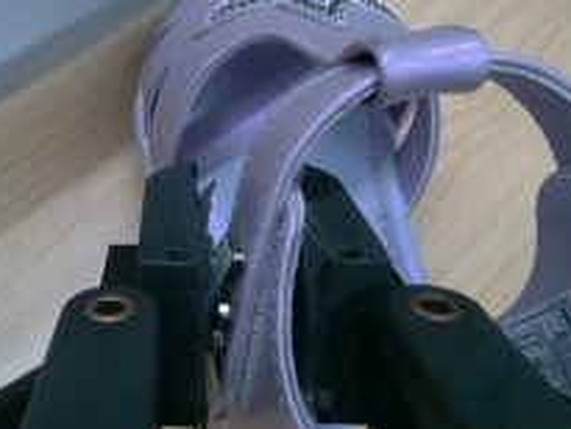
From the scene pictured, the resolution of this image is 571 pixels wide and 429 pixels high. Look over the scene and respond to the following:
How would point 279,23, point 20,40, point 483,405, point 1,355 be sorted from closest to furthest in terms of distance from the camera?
1. point 483,405
2. point 279,23
3. point 1,355
4. point 20,40

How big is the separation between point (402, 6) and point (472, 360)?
0.583ft

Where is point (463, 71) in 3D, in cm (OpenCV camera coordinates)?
(2.3, -1.9, 8.5)

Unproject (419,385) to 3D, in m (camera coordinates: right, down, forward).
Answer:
(0.013, 0.017, 0.066)

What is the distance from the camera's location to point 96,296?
7.2 cm

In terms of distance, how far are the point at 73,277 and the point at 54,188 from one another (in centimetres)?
2.7

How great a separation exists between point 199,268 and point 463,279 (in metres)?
0.111

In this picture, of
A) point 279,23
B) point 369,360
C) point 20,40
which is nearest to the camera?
point 369,360

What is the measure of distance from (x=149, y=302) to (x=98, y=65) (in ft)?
0.432

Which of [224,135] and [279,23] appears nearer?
[279,23]

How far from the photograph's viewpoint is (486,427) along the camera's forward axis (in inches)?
2.27

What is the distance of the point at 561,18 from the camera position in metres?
0.231

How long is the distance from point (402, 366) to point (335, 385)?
0.057 ft

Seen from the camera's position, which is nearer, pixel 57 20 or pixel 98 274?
pixel 98 274

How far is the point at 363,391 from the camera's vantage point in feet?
0.277

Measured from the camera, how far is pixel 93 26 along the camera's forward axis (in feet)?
0.602

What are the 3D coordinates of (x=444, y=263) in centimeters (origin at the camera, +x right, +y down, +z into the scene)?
(4.1, 1.3, 17.3)

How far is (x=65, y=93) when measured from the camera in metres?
0.175

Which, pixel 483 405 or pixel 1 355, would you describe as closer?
pixel 483 405

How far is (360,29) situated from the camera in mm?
109

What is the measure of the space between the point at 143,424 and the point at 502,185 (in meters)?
0.157

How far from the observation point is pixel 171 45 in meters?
0.141

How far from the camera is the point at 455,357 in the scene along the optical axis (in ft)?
0.223
